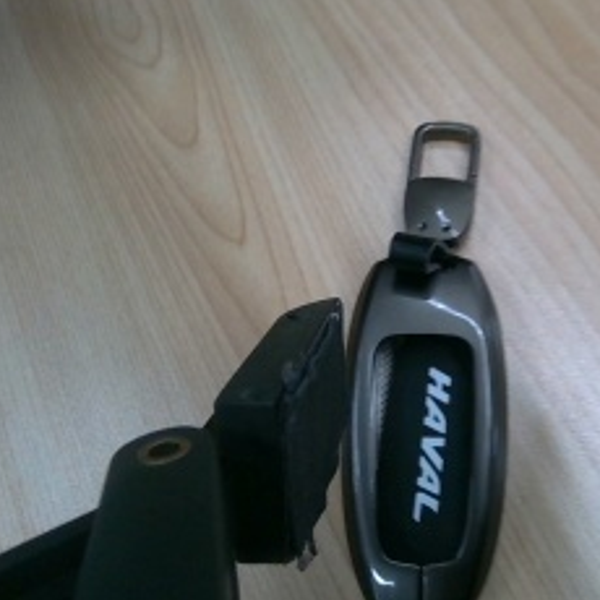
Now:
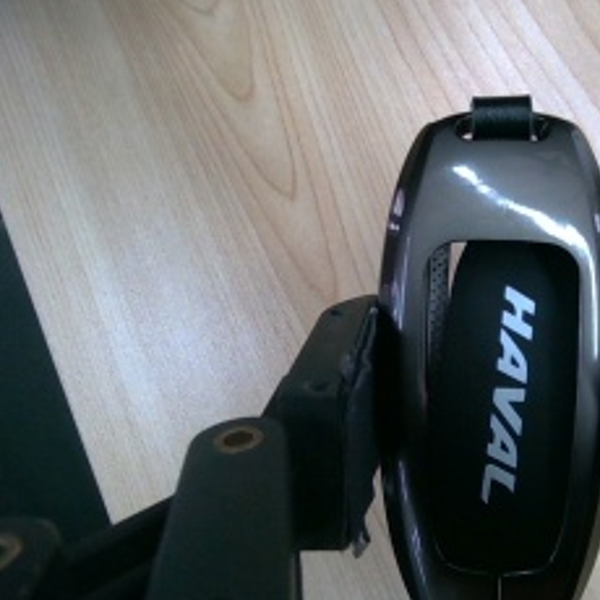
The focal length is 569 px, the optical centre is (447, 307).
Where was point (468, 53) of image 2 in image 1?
[426, 91]
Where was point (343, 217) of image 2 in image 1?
[300, 261]
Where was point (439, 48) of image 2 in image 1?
[397, 89]
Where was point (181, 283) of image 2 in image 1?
[104, 346]
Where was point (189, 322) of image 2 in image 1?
[112, 392]
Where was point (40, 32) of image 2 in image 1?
out of view
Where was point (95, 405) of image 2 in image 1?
out of view
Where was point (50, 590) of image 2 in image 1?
on the gripper
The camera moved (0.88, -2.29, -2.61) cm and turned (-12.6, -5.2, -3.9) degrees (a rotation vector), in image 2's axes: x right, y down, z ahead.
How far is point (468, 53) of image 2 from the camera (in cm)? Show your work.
Same point in image 1: (426, 91)
Lens distortion: small
Without the rotation = (426, 91) rotated by (12.6, 5.2, 3.9) degrees = (500, -68)
Parallax in y = -68 − 53 = -121 px
Pixels from centre = -68 − 307 = -375 px
Depth = (focal length × move down − pixels from centre × move ahead) ÷ parallax = (569 × (-2.29) − (-375) × (-2.61)) ÷ (-121) = (-1303.01 − 978.75) ÷ (-121) = -2281.76 ÷ (-121) = 18.9 cm
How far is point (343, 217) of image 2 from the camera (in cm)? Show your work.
Same point in image 1: (300, 261)
Lens distortion: small
Without the rotation = (300, 261) rotated by (12.6, 5.2, 3.9) degrees = (357, 124)
Parallax in y = 124 − 217 = -93 px
Pixels from centre = 124 − 307 = -183 px
Depth = (focal length × move down − pixels from centre × move ahead) ÷ parallax = (569 × (-2.29) − (-183) × (-2.61)) ÷ (-93) = (-1303.01 − 477.63) ÷ (-93) = -1780.64 ÷ (-93) = 19.1 cm
